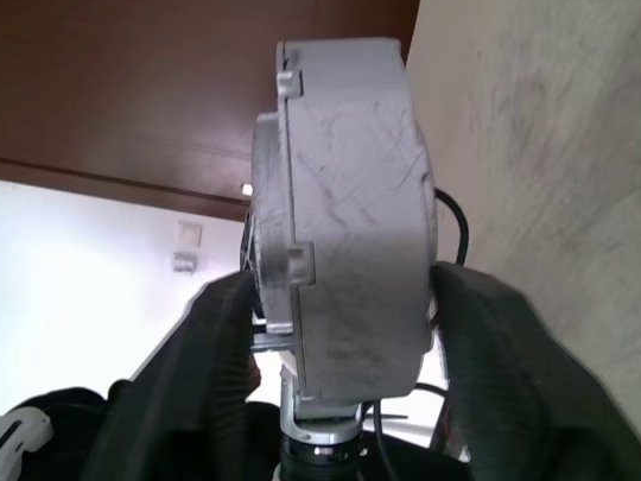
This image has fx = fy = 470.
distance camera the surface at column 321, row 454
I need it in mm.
268 mm, roughly.
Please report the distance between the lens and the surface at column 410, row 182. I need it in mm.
It's roughly 97 mm from the lens.
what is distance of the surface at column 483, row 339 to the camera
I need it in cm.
About 8 cm from the camera.
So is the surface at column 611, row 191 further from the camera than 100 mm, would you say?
yep
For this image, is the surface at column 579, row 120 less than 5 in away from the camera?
nope
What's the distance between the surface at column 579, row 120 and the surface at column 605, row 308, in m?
approx 0.10 m
